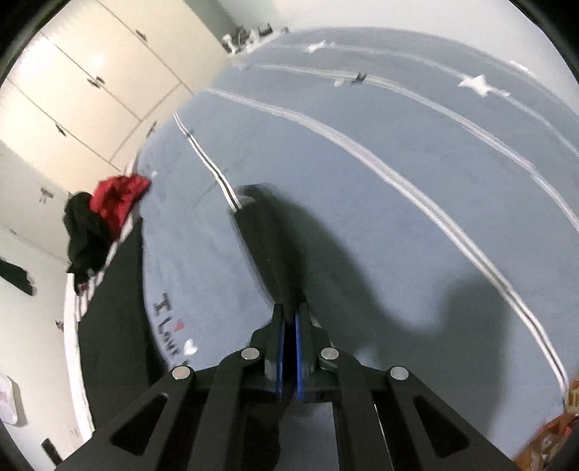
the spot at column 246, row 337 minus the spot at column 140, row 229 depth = -0.207 metres
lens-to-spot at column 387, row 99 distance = 0.282 metres
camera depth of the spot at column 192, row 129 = 0.544 metres
